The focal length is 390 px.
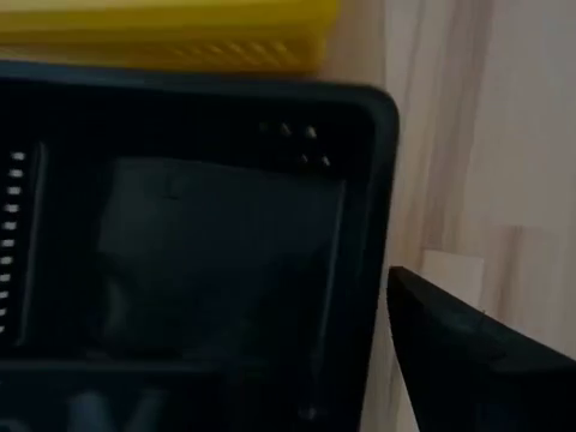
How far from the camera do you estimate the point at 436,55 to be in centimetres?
27.0

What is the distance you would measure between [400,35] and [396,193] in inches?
4.54

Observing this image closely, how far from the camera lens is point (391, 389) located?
0.908 ft

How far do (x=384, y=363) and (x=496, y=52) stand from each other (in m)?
0.235

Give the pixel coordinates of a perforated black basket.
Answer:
(173, 228)

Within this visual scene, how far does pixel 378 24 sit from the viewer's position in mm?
280

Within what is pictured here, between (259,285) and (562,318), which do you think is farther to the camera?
(562,318)

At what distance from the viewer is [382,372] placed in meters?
0.279

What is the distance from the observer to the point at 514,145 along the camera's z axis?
0.256 metres

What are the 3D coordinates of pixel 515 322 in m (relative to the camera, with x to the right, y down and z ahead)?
(0.158, 0.074, 0.255)

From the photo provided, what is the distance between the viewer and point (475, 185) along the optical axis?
26.2 centimetres

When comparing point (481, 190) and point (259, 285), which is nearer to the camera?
point (259, 285)

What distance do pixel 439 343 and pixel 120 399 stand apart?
5.7 cm

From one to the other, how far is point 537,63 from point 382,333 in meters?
0.218

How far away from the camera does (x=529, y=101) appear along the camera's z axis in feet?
0.831

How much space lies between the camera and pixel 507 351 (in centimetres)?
5.8

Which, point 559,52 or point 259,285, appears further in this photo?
point 559,52

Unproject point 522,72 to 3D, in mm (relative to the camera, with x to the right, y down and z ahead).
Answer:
(162, -99, 255)
